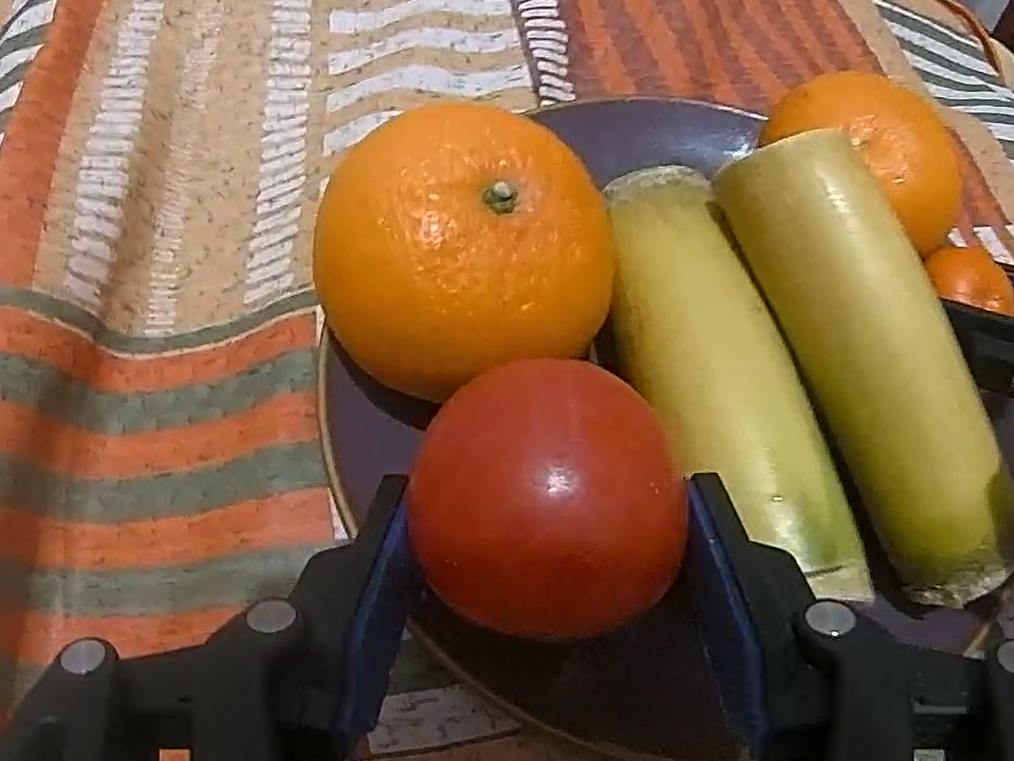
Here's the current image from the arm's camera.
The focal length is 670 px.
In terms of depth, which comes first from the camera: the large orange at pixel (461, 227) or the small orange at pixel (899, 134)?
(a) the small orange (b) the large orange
(b) the large orange
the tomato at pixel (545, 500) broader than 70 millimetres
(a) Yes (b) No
(b) No
